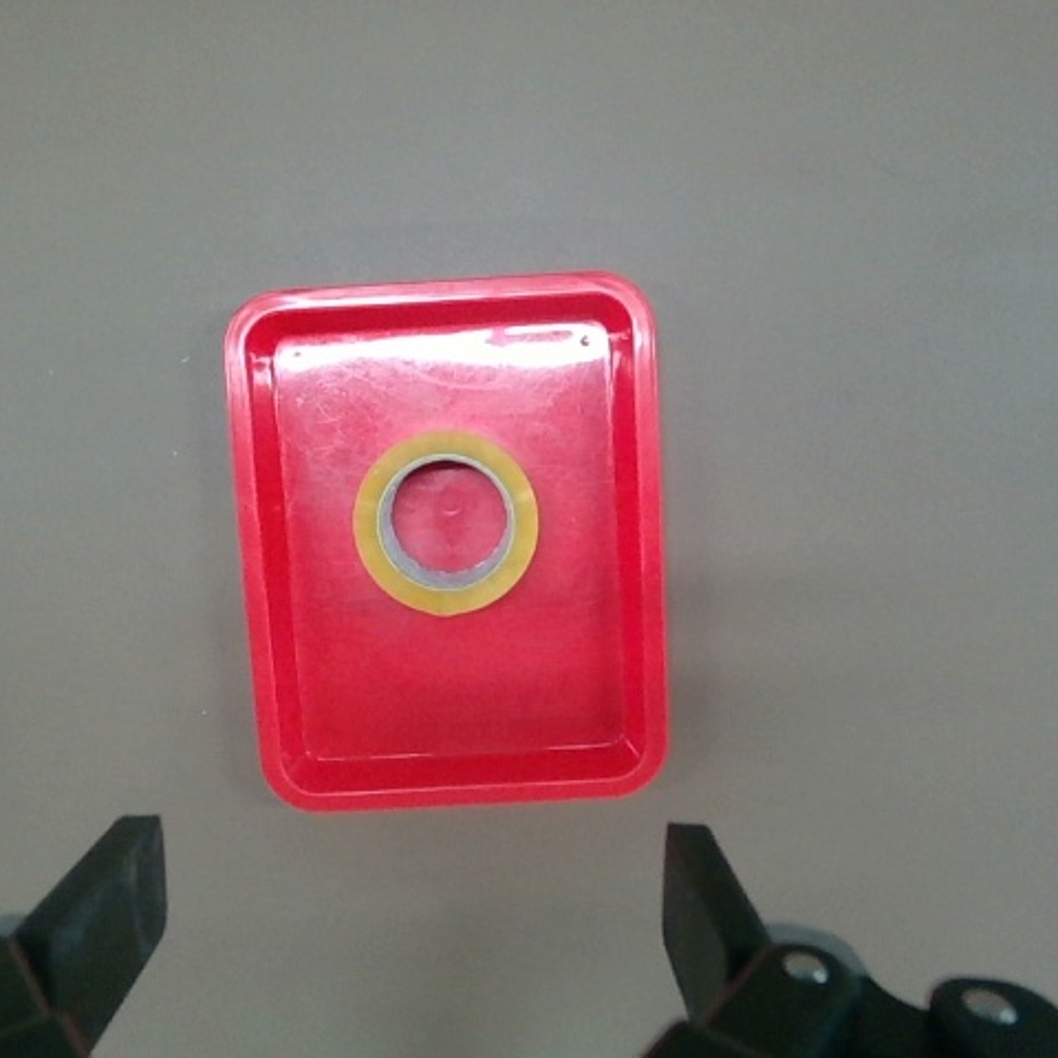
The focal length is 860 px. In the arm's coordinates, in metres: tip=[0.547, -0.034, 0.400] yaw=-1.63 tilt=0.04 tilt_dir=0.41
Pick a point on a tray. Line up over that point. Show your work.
Tray: at (433, 739)
Where the gripper would land: (466, 581)
Gap right in the picture: about -0.025 m
Gap up in the picture: about -0.114 m
Picture right, in the arm's axes = (cos(yaw), sin(yaw)) = (cos(-1.63), sin(-1.63)) = (-0.059, -0.998)
Picture up, in the arm's axes = (-sin(yaw), cos(yaw)) = (0.998, -0.059)
Move = gap right * picture right + gap up * picture up = -0.025 * (-0.059, -0.998) + (-0.114) * (0.998, -0.059) = (-0.112, 0.032) m
New position = tip + move = (0.547, -0.034) + (-0.112, 0.032) = (0.435, -0.002) m
Length of the move = sqrt((-0.112)^2 + 0.032^2) = 0.116 m
Lined up already (within 0.02 m)? 0.116 >= 0.02, so no
